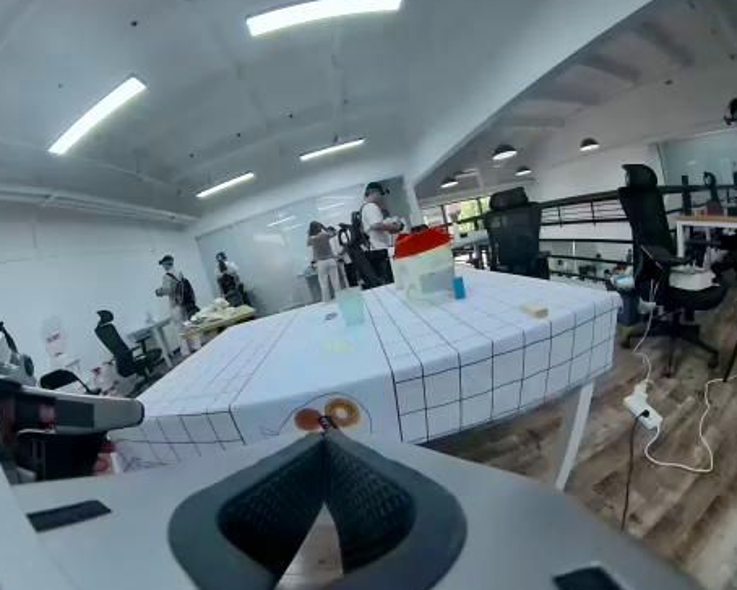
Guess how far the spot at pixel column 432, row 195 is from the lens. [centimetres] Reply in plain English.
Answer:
In this image, the depth of the spot at pixel column 432, row 195 is roughly 570.0 centimetres.
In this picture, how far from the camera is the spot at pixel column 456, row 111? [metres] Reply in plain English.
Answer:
Relative to the camera, the spot at pixel column 456, row 111 sits at a depth of 3.115 metres.
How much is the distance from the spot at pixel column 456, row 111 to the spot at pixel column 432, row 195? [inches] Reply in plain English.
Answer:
Measured point to point, the spot at pixel column 456, row 111 and the spot at pixel column 432, row 195 are 102.7 inches apart.
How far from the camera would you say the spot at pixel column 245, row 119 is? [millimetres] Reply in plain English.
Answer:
The spot at pixel column 245, row 119 is at a depth of 3467 millimetres.
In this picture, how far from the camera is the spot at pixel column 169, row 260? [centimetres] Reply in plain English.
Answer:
The depth of the spot at pixel column 169, row 260 is 318.7 centimetres.
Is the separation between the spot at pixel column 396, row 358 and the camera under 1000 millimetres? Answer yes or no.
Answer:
yes
